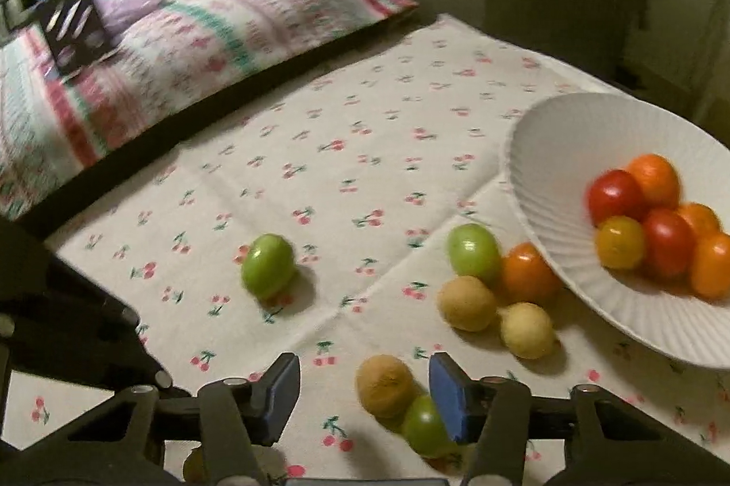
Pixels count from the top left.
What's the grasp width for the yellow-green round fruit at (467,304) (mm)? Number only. 29
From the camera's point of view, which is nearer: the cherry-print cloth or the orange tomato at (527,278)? orange tomato
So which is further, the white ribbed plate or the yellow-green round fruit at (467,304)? white ribbed plate
